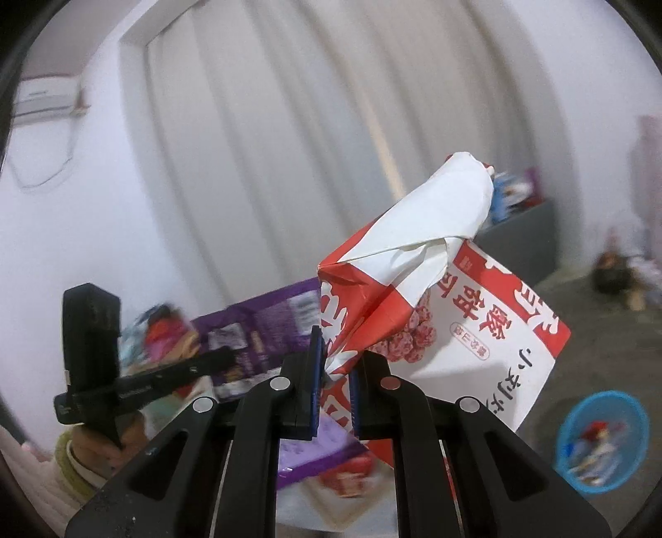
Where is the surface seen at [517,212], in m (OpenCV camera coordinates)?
(0.720, -0.230, 0.816)

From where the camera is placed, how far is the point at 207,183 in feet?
3.586

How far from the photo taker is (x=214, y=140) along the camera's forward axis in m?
1.001

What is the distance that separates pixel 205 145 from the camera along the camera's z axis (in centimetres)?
100.2

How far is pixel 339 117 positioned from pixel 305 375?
114.2 centimetres

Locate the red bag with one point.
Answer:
[447,331]

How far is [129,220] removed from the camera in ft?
3.305

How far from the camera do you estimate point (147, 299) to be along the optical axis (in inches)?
45.03

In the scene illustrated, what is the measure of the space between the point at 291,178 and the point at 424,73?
81.8cm

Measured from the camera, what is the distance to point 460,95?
2.896 ft

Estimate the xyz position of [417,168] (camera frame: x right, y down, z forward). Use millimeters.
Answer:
(341, -442, 997)

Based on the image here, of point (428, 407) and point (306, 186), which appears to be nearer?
point (428, 407)

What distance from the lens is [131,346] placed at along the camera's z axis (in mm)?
899

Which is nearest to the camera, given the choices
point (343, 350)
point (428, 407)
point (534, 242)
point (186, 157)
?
point (428, 407)

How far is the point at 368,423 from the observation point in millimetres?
64

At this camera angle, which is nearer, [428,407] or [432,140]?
[428,407]

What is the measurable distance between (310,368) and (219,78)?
1.376 m

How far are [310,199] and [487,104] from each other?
3.385 feet

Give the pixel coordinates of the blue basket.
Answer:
[600,443]
